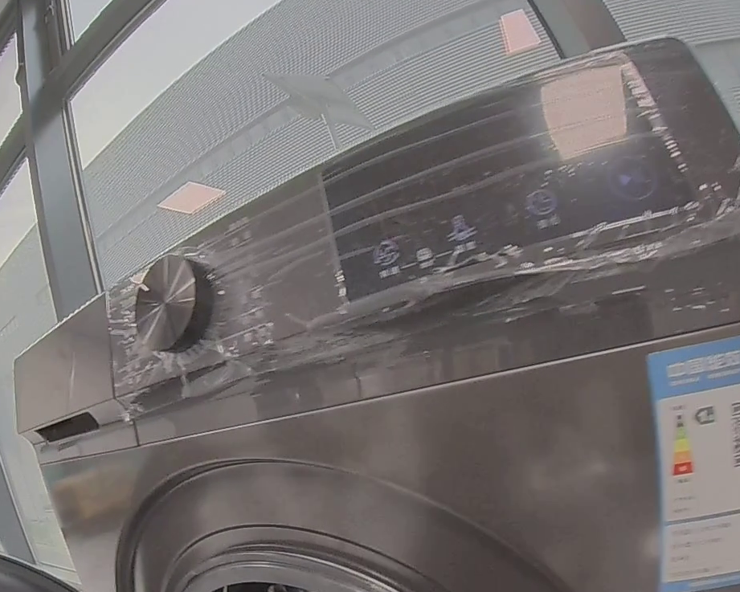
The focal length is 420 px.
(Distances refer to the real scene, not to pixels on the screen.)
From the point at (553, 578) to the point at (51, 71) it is 1952 millimeters.
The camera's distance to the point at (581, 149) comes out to 167 millimeters.
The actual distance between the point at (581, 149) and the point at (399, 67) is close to 841 millimeters.
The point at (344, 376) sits 197 millimeters from the camera.
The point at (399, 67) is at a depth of 891 millimeters.
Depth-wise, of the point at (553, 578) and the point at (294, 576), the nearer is the point at (553, 578).
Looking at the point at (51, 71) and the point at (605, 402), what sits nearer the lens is the point at (605, 402).
